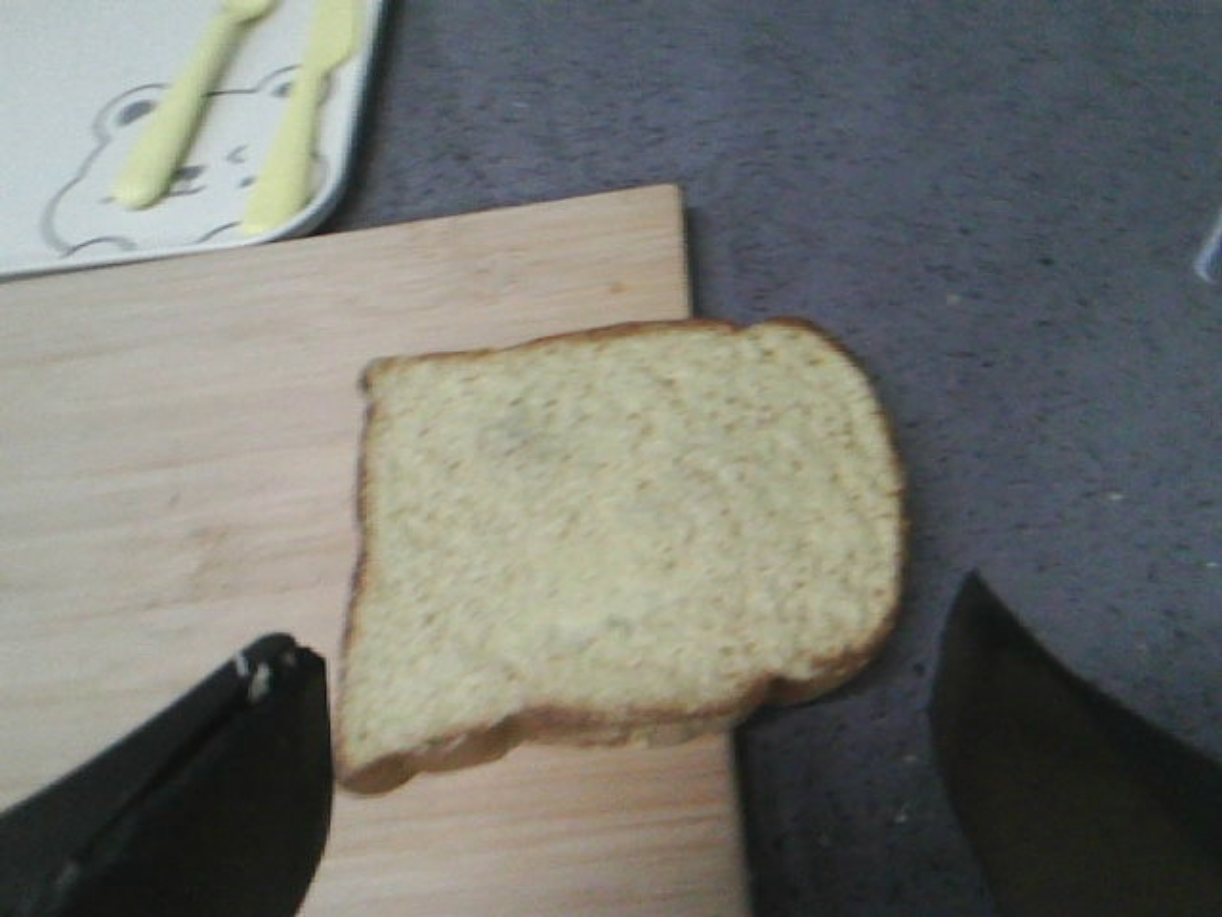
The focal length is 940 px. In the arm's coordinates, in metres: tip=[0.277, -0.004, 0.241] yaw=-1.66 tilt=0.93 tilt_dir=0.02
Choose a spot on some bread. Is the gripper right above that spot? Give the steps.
Bread: at (634, 526)
Spot straight below the gripper: (710, 849)
Gap right in the image ≈ -0.011 m
Gap up in the image ≈ 0.072 m
Image right, in the arm's axes = (cos(yaw), sin(yaw)) = (cos(-1.66), sin(-1.66)) = (-0.089, -0.996)
Image up, in the arm's axes = (-sin(yaw), cos(yaw)) = (0.996, -0.089)
Move = gap right × image right + gap up × image up = -0.011 × (-0.089, -0.996) + 0.072 × (0.996, -0.089) = (0.073, 0.005) m
Target = tip + move = (0.277, -0.004) + (0.073, 0.005) = (0.350, 0.001) m
Length of the move = √(0.073² + 0.005²) = 0.073 m
Lined up (within 0.02 m)? 0.073 ≥ 0.02, so no
